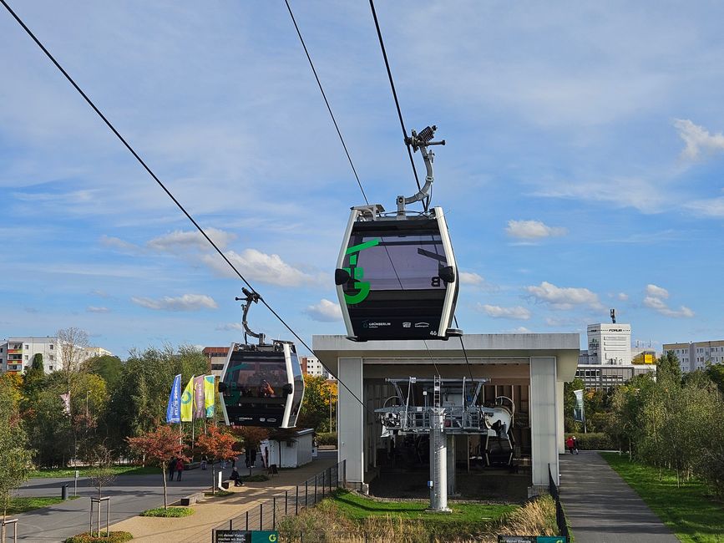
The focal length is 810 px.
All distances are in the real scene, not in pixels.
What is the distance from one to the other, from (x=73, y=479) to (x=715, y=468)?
1357 inches

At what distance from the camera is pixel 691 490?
3744cm

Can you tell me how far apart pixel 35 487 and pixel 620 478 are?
31189 mm

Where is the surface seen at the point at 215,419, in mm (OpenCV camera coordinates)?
(-10363, 10452, 57406)

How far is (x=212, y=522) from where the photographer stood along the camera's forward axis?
29.7m

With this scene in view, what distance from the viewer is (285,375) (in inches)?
814

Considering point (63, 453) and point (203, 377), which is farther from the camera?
point (63, 453)

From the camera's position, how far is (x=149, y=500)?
118 ft

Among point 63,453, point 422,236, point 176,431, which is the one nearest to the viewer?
point 422,236

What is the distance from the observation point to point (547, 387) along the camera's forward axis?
37.4 metres

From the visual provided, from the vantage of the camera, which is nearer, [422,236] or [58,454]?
[422,236]

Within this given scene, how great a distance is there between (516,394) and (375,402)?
1875 cm

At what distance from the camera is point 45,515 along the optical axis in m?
31.6

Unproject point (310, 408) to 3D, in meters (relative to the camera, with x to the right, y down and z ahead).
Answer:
(-5.01, 13.29, 78.75)

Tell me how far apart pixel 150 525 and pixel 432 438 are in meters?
11.7

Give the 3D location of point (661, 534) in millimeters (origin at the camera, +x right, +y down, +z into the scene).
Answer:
(9747, 8539, 26469)

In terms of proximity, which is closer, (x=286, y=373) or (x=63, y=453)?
(x=286, y=373)

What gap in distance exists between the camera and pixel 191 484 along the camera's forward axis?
42.1 meters

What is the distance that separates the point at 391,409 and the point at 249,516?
7867 mm

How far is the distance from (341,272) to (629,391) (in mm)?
51200

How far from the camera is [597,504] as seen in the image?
33.8 metres

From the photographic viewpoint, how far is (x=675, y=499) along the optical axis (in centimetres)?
3481

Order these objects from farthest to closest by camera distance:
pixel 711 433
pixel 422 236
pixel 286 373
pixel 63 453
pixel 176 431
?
1. pixel 63 453
2. pixel 176 431
3. pixel 711 433
4. pixel 286 373
5. pixel 422 236
